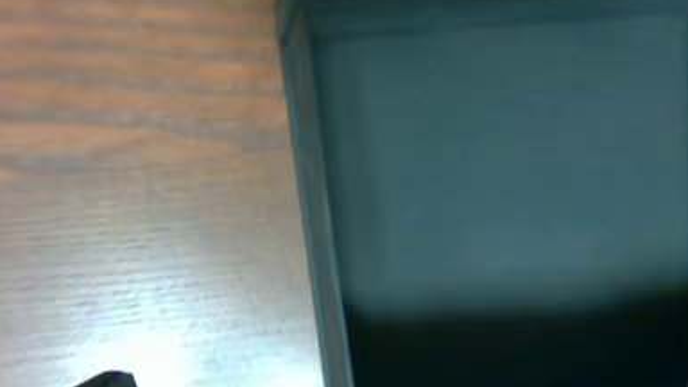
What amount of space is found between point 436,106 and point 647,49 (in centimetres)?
11.1

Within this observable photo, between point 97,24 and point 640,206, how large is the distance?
260 mm

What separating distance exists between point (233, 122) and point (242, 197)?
0.032m

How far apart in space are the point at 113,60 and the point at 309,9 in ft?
0.337

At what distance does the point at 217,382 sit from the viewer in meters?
0.266

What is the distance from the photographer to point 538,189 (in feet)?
0.892

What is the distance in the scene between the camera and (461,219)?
0.269 metres

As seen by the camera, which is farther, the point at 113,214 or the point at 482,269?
the point at 482,269

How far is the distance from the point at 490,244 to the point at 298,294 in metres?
0.092

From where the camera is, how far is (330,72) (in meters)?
0.254

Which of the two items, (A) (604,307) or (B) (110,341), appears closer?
(B) (110,341)

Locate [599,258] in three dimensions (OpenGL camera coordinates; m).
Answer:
(0.128, -0.033, -0.279)

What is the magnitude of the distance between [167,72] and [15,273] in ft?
0.336

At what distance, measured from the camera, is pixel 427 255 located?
269 mm

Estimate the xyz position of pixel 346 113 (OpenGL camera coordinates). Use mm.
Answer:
(2, 35, -257)

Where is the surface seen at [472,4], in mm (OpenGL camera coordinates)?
(45, 66, -201)

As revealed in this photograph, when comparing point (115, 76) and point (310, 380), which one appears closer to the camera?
point (115, 76)

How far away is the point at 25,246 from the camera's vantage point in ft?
0.816

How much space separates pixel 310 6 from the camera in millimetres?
176

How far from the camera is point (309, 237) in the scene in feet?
0.858

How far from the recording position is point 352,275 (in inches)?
10.44
